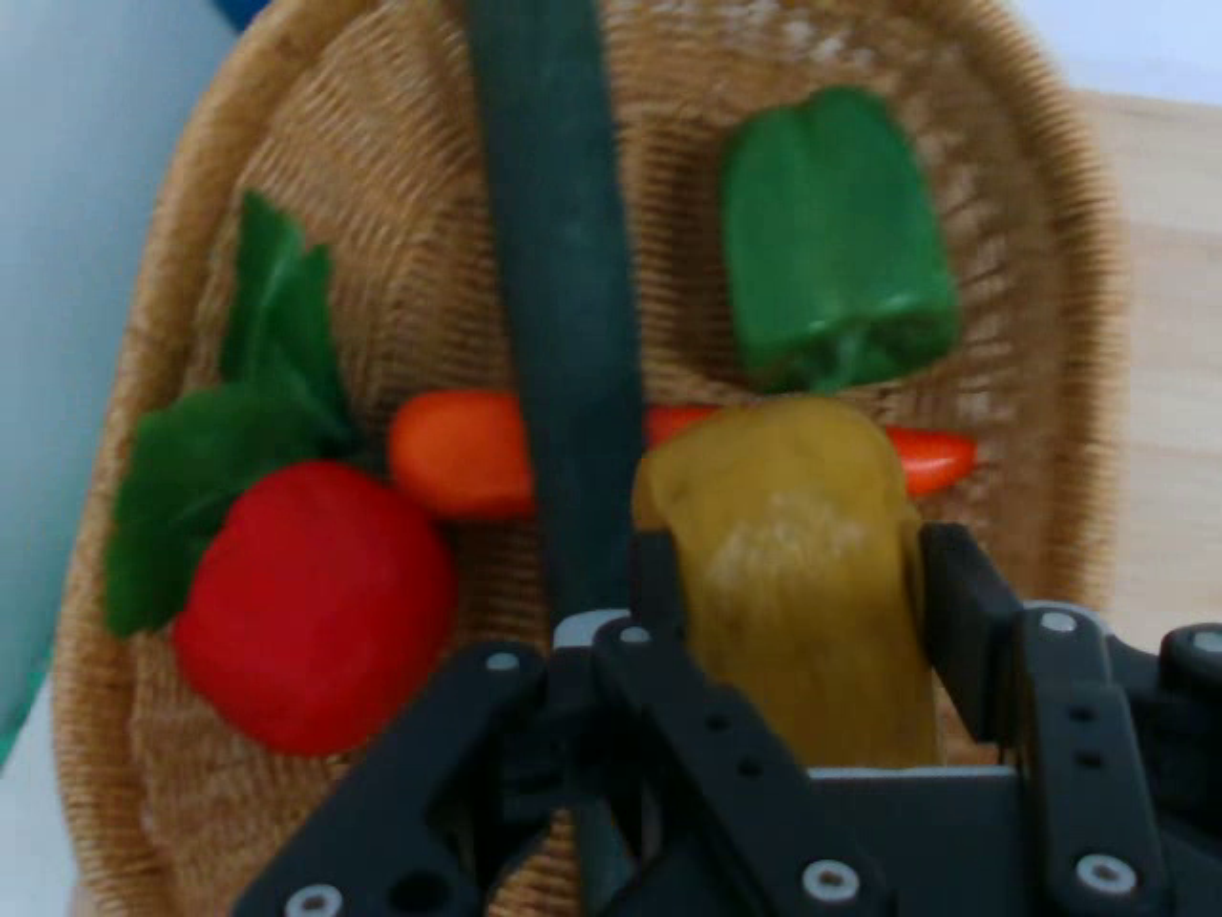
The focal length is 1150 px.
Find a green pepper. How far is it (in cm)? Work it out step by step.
Location: (835, 237)
Edges: (798, 106), (861, 384)
Apparent size = sqrt((861 - 798)^2 + (384 - 106)^2) = 285 px
Actual size ≈ 8.2 cm
Depth = focal length * actual size / apparent size = 1150 * 8.2 / 285 = 33.1 cm
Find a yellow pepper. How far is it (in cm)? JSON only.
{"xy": [799, 572], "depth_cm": 18.7}
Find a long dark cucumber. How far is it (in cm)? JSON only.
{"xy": [560, 323], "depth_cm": 30.4}
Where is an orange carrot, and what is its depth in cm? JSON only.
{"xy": [457, 453], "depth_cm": 33.9}
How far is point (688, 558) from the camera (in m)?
0.190
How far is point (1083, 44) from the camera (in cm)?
41.1
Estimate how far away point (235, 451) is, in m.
0.339
